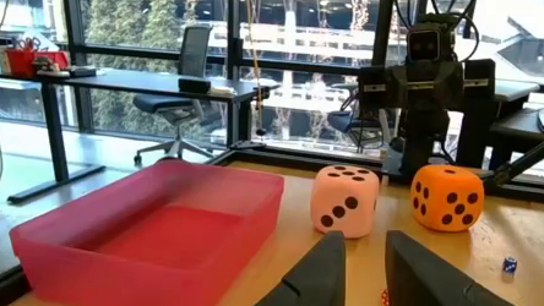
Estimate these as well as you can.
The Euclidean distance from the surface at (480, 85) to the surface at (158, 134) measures 3.04 meters.
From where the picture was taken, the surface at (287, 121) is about 3.05 meters away.
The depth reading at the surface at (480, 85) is 0.56 meters.
